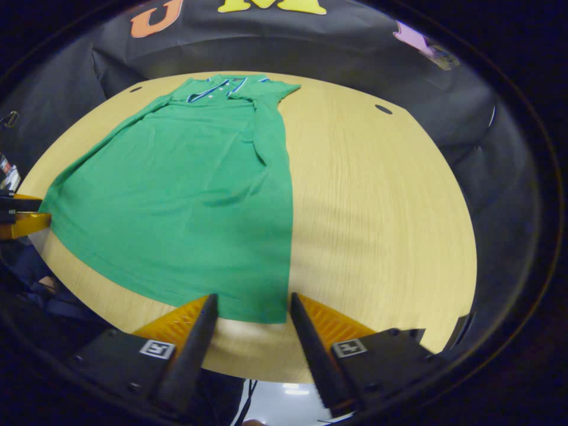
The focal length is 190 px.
Let me know the depth of the hem at (251, 310).
A. 5.1 in
B. 2.9 in
A
What distance separates the spot at (225, 163) from the camera?
A. 5.8 in
B. 4.1 in
C. 8.3 in
C
What distance separates the spot at (263, 359) from the camera?
A. 9.0 in
B. 4.2 in
B
Estimate the real-world distance between the hem at (251, 310) and the spot at (336, 247).
A. 25.5 in
B. 7.3 in
C. 3.9 in
D. 13.6 in
C
Of the spot at (212, 312) and the spot at (334, 158), which lies nearer to the camera?
A. the spot at (334, 158)
B. the spot at (212, 312)
B
Estimate the camera's range to the spot at (283, 339).
A. 8.2 in
B. 2.7 in
C. 4.7 in
C
Quick one: depth of the spot at (336, 247)?
A. 3.3 in
B. 13.9 in
C. 6.8 in
D. 28.5 in
C
